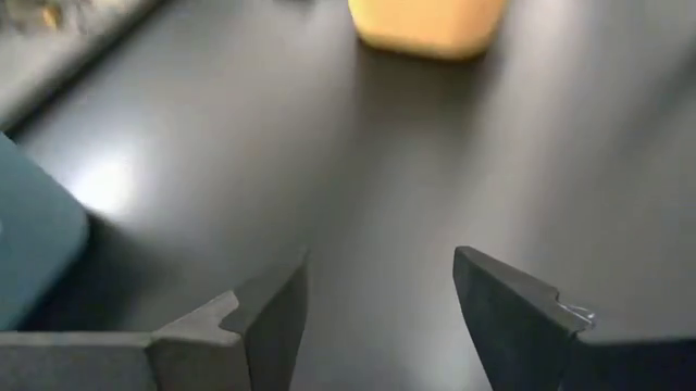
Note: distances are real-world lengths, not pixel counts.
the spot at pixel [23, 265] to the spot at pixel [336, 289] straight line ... 23.6cm
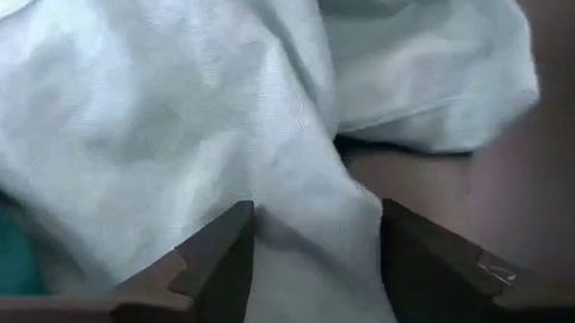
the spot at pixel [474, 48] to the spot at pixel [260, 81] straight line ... 6.1cm
